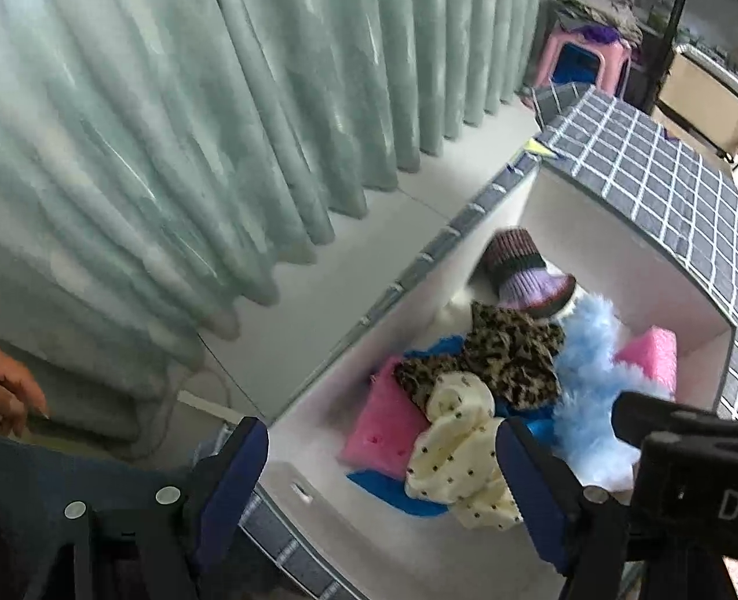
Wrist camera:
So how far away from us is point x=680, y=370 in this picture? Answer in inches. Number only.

8.4

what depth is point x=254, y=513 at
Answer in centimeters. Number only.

22.3

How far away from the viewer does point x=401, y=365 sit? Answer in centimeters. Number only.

20.8

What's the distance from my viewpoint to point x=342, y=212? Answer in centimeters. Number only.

104.0

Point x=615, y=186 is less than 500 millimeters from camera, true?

Yes

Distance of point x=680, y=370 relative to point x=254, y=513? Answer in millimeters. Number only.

368

